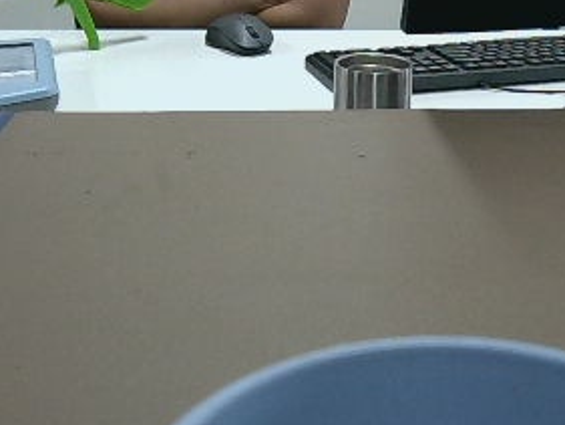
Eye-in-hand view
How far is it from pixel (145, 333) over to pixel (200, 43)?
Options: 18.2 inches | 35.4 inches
35.4 inches

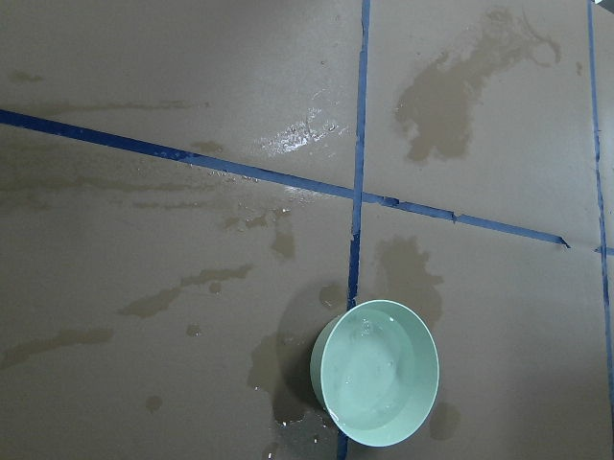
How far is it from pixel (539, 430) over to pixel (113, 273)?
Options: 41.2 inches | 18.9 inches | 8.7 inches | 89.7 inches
18.9 inches

